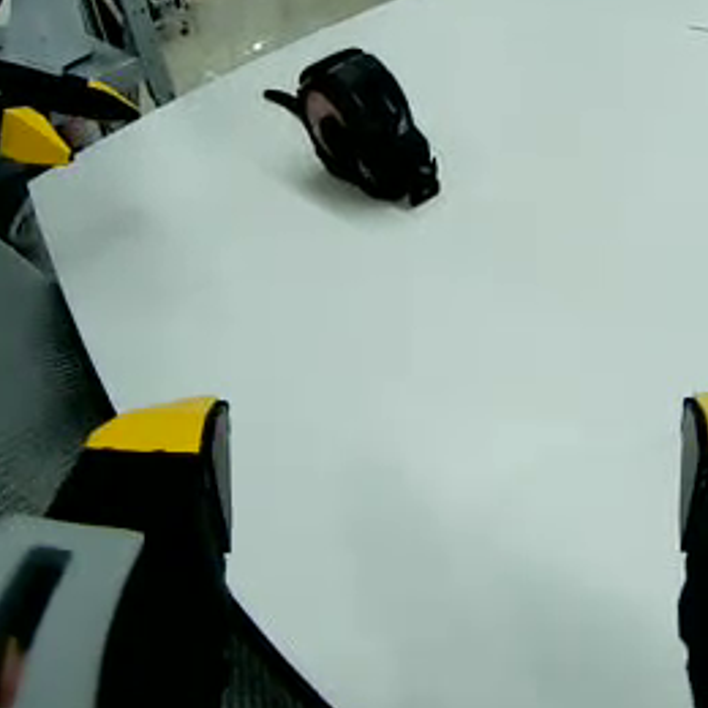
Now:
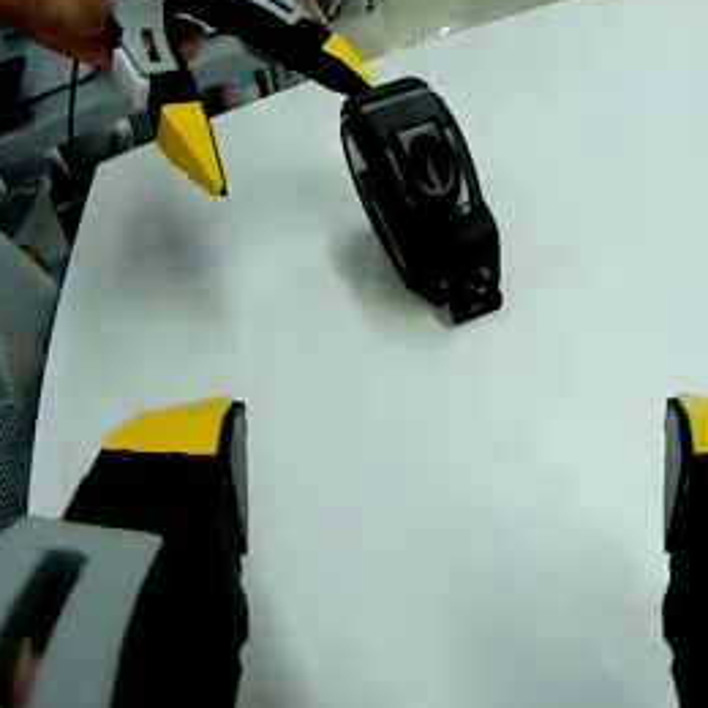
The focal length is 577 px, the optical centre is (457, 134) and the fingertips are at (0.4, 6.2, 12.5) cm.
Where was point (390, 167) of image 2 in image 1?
[356, 104]
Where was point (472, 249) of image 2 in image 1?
[415, 156]
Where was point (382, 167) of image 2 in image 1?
[349, 106]
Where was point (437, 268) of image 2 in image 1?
[394, 178]
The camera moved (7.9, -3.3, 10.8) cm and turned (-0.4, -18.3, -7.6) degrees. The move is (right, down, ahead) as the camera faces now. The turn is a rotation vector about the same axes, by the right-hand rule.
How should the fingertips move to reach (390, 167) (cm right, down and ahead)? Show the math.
In image 1: (356, 104)
Lens distortion: small
Corrected for the turn = (356, 104) rotated by (0.4, 18.3, 7.6) degrees = (547, 99)
Shift in x = 547 - 390 = 157 px
Pixels from centre = 547 - 457 = 90 px
Depth = (focal length * move right - pixels from centre * move ahead) / shift = (577 * 7.9 - 90 * 10.8) / 157 = (4558.3 - 972) / 157 = 3586.3 / 157 = 22.8 cm
Right of the camera = (x - centre x) * depth / focal length = (390 - 457) * 22.8 / 577 = -2.6 cm
Down from the camera = (y - centre y) * depth / focal length = (167 - 134) * 22.8 / 577 = 1.3 cm
From the fingertips = (right, down, depth) - fingertips = (-2.6, 1.3, 22.8) - (0.4, 6.2, 12.5) = (-3.0, -4.9, 10.3) cm
Would the fingertips close on that exact spot? no
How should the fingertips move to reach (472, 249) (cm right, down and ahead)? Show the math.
In image 1: (415, 156)
Lens distortion: small
Corrected for the turn = (415, 156) rotated by (0.4, 18.3, 7.6) degrees = (599, 159)
Shift in x = 599 - 472 = 127 px
Pixels from centre = 599 - 457 = 142 px
Depth = (focal length * move right - pixels from centre * move ahead) / shift = (577 * 7.9 - 142 * 10.8) / 127 = (4558.3 - 1533.6) / 127 = 3024.7 / 127 = 23.8 cm
Right of the camera = (x - centre x) * depth / focal length = (472 - 457) * 23.8 / 577 = 0.6 cm
Down from the camera = (y - centre y) * depth / focal length = (249 - 134) * 23.8 / 577 = 4.7 cm
From the fingertips = (right, down, depth) - fingertips = (0.6, 4.7, 23.8) - (0.4, 6.2, 12.5) = (0.2, -1.5, 11.3) cm
Would the fingertips close on that exact spot? no
